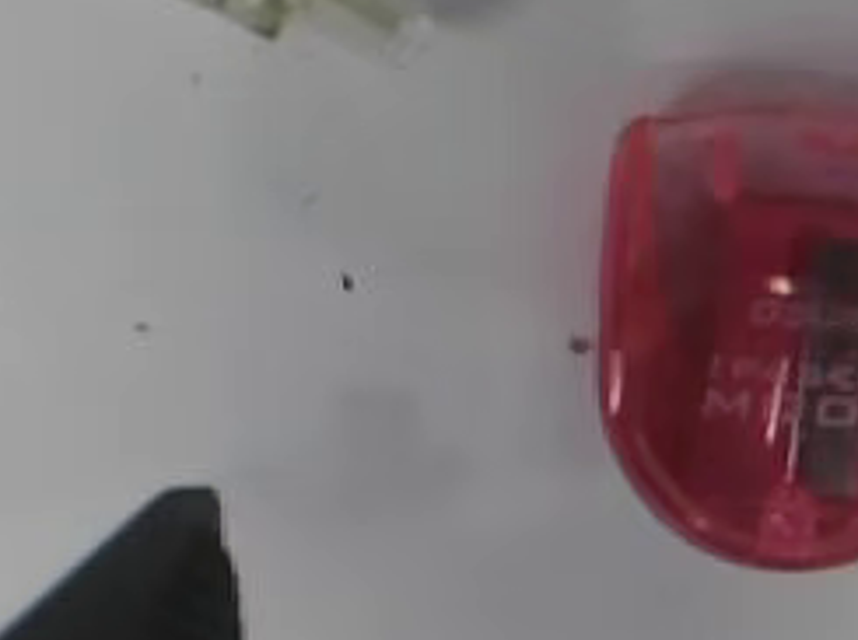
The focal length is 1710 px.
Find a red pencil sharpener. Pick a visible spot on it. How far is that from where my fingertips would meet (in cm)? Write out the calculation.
Where the fingertips would meet: pixel (649, 531), depth: about 12.1 cm
Red pencil sharpener: pixel (821, 313), depth: about 14.4 cm
Ahead = object depth - fingertip depth = 14.4 - 12.1 = 2.3 cm
Right of the fingertips: about 1.4 cm
Down from the fingertips: about -1.4 cm
Total distance = sqrt(ahead^2 + right^2 + down^2) = sqrt(2.3^2 + 1.4^2 + (-1.4)^2) = 3.0 cm
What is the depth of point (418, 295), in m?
0.16
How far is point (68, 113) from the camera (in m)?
0.15
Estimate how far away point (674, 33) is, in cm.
15.3
